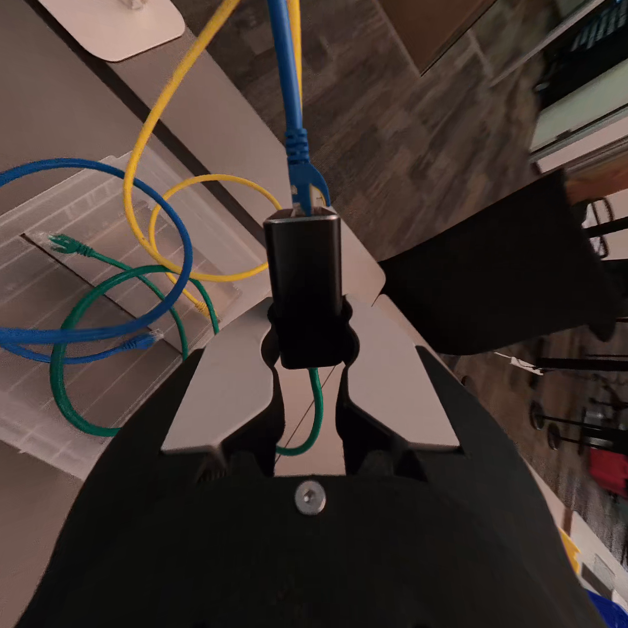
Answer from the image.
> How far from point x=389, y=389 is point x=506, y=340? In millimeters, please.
about 904 millimeters
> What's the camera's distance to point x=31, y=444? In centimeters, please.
about 25.3 centimeters
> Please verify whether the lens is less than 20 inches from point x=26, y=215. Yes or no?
yes
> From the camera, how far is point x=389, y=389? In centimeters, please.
about 7.8 centimeters
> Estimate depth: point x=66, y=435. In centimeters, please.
about 28.8 centimeters
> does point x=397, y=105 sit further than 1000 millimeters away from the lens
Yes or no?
yes
